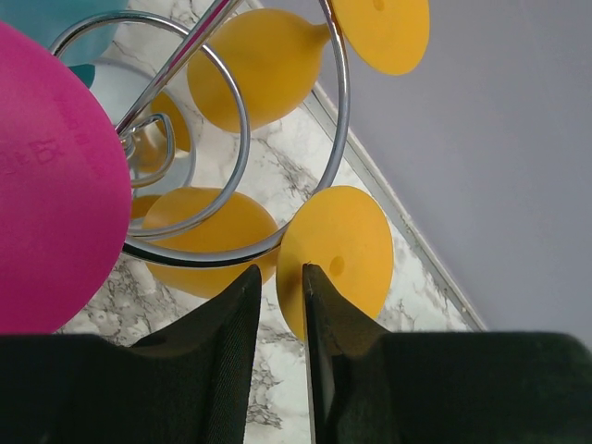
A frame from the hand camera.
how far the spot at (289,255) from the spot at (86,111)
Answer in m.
0.085
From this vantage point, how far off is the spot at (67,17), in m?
0.190
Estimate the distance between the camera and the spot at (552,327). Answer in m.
0.634
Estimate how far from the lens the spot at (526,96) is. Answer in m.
0.345
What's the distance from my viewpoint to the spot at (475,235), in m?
0.548
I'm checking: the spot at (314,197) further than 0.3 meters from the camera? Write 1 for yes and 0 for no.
0
